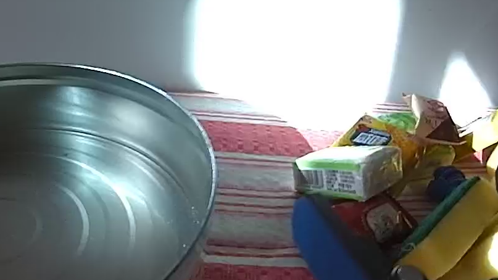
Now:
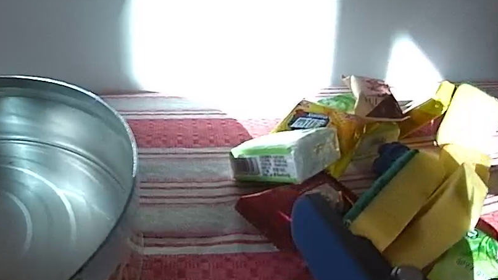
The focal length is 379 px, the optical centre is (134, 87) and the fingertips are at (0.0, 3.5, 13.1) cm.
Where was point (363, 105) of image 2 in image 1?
[423, 125]
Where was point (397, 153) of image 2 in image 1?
[454, 178]
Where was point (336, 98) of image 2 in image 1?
[395, 115]
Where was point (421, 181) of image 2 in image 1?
[480, 210]
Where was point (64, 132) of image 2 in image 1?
[126, 128]
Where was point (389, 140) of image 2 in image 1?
[444, 164]
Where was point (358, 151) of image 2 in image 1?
[416, 172]
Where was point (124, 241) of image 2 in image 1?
[199, 254]
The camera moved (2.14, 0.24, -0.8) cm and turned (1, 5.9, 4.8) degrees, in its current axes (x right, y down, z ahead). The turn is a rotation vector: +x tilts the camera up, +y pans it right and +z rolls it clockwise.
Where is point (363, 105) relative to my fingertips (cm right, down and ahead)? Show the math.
In image 1: (423, 125)
Lens distortion: too large to triangulate
Depth by eye ≈ 26.4 cm
Right of the camera ≈ 18.3 cm
Down from the camera ≈ 1.4 cm
Offset = (right, down, depth) - fingertips = (18.3, 1.4, 26.4) - (0.0, 3.5, 13.1) = (18.3, -2.1, 13.3) cm
Would the fingertips close on that exact spot? no
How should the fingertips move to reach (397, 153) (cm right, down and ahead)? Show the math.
In image 1: (454, 178)
Lens distortion: too large to triangulate
Depth by eye ≈ 23.0 cm
Right of the camera ≈ 19.6 cm
Down from the camera ≈ 4.9 cm
Offset = (right, down, depth) - fingertips = (19.6, 4.9, 23.0) - (0.0, 3.5, 13.1) = (19.6, 1.4, 9.9) cm
Would the fingertips close on that exact spot? no
